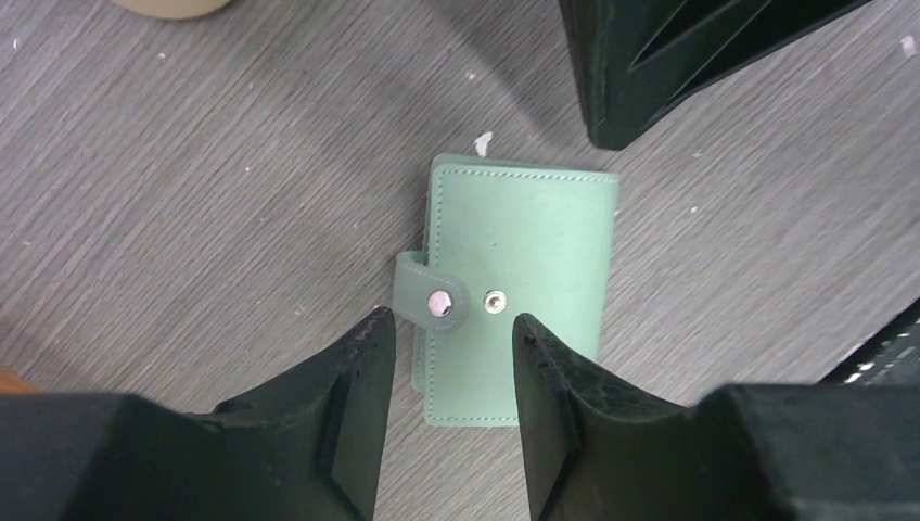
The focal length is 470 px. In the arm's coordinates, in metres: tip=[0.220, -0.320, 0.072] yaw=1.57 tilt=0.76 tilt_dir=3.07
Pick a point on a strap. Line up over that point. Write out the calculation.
Strap: pixel (420, 281)
Spot straight below the gripper: (449, 308)
Gap right in the picture ≈ -0.011 m
Gap up in the picture ≈ 0.008 m
Picture right, in the arm's axes = (cos(yaw), sin(yaw)) = (cos(1.57), sin(1.57)) = (0.001, 1.000)
Picture up, in the arm's axes = (-sin(yaw), cos(yaw)) = (-1.000, 0.001)
Move = gap right · picture right + gap up · picture up = -0.011 · (0.001, 1.000) + 0.008 · (-1.000, 0.001) = (-0.008, -0.011) m
Target = tip + move = (0.220, -0.320) + (-0.008, -0.011) = (0.212, -0.331) m
Length of the move = √((-0.008)² + (-0.011)²) = 0.014 m
Lined up to begin with (within 0.02 m)? 0.014 < 0.02, so yes
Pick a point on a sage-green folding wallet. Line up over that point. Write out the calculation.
Sage-green folding wallet: pixel (512, 261)
Spot straight below the gripper: (449, 308)
Gap right in the picture ≈ 0.025 m
Gap up in the picture ≈ 0.015 m
Picture right, in the arm's axes = (cos(yaw), sin(yaw)) = (cos(1.57), sin(1.57)) = (0.001, 1.000)
Picture up, in the arm's axes = (-sin(yaw), cos(yaw)) = (-1.000, 0.001)
Move = gap right · picture right + gap up · picture up = 0.025 · (0.001, 1.000) + 0.015 · (-1.000, 0.001) = (-0.015, 0.025) m
Target = tip + move = (0.220, -0.320) + (-0.015, 0.025) = (0.205, -0.295) m
Length of the move = √((-0.015)² + 0.025²) = 0.029 m
Lined up to begin with (within 0.02 m)? 0.029 ≥ 0.02, so no
